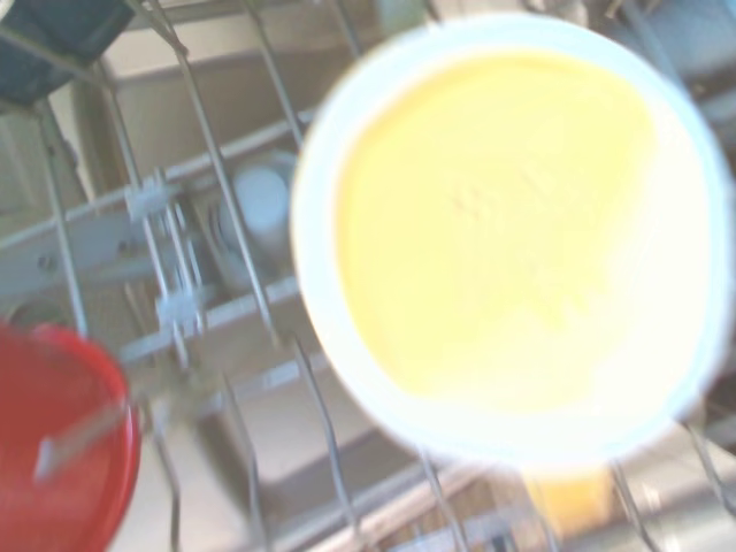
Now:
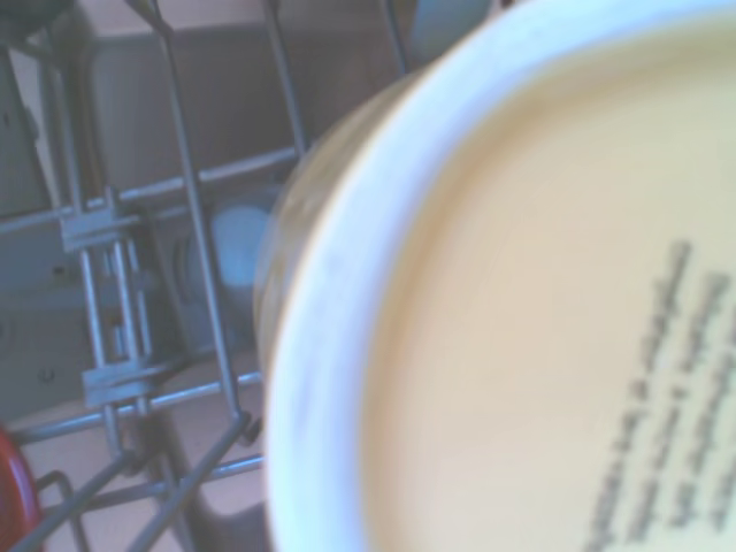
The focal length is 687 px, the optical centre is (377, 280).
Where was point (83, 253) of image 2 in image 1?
[144, 219]
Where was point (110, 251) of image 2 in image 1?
[164, 215]
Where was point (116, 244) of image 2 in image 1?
[167, 209]
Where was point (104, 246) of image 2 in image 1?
[158, 212]
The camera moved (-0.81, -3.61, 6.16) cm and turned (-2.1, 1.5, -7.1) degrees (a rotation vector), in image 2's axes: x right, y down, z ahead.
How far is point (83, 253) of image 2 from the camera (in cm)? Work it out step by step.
Match in image 1: (144, 219)
Lens distortion: small
With the camera's turn undone = (144, 219) rotated by (2.1, -1.5, 7.1) degrees = (134, 163)
Shift in y = 163 - 253 = -90 px
Pixels from centre = 163 - 280 = -117 px
Depth = (focal length * move down - pixels from centre * move ahead) / shift = (687 * (-3.61) - (-117) * 6.16) / (-90) = (-2480.07 - (-720.72)) / (-90) = -1759.35 / (-90) = 19.5 cm
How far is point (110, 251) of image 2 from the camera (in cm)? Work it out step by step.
Match in image 1: (164, 215)
Lens distortion: small
With the camera's turn undone = (164, 215) rotated by (2.1, -1.5, 7.1) degrees = (154, 162)
Shift in y = 162 - 251 = -89 px
Pixels from centre = 162 - 280 = -118 px
Depth = (focal length * move down - pixels from centre * move ahead) / shift = (687 * (-3.61) - (-118) * 6.16) / (-89) = (-2480.07 - (-726.88)) / (-89) = -1753.19 / (-89) = 19.7 cm
